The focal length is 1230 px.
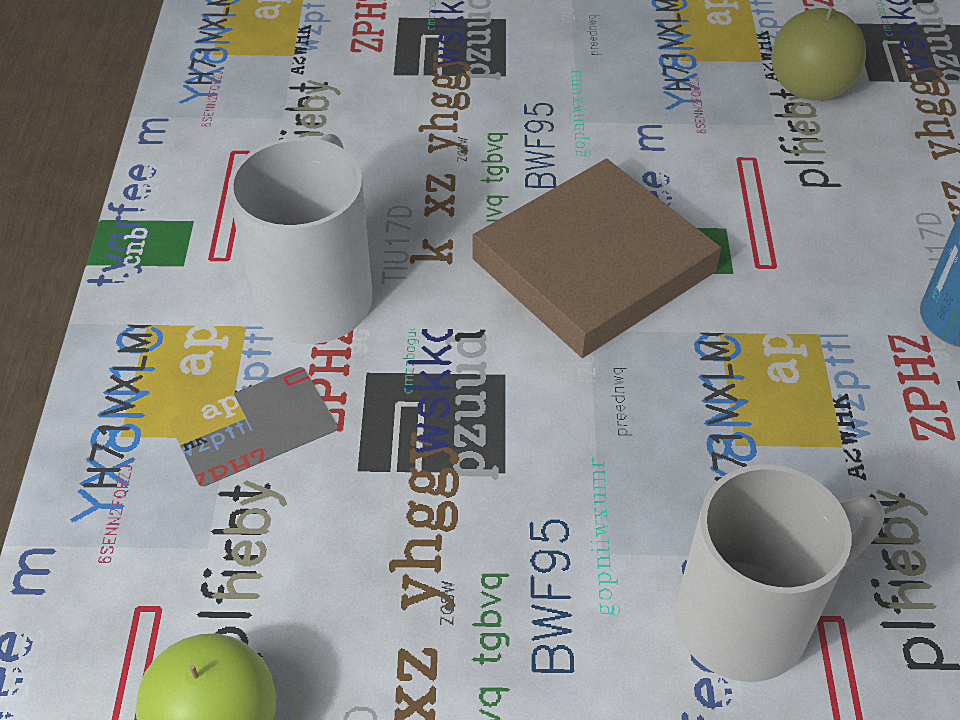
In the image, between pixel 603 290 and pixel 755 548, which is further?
pixel 603 290

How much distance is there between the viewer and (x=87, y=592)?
655mm

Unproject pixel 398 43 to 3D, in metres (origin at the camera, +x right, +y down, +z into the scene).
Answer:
(-0.063, -0.245, 0.954)

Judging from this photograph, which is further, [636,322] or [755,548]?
[636,322]

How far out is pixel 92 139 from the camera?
218.2cm

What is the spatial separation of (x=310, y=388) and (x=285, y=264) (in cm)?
7.9

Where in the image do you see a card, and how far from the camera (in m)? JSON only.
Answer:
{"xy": [252, 426], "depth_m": 0.723}

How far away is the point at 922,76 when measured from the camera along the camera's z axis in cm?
93.2

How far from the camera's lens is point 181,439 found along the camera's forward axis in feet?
2.35

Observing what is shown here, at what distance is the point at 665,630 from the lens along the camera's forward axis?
0.64m

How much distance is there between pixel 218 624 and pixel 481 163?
0.38m

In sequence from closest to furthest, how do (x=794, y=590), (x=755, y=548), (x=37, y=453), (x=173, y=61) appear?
(x=794, y=590) → (x=755, y=548) → (x=37, y=453) → (x=173, y=61)

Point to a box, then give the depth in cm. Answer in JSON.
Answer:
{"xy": [595, 256], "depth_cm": 77.9}

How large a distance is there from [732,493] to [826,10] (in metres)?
0.44

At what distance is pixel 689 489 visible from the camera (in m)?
0.70

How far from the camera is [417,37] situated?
0.96 m

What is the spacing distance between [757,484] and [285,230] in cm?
29.0

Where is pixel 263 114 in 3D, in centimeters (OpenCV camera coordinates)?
(-15.8, -17.9, 90.0)

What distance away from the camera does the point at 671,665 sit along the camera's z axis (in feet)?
2.07
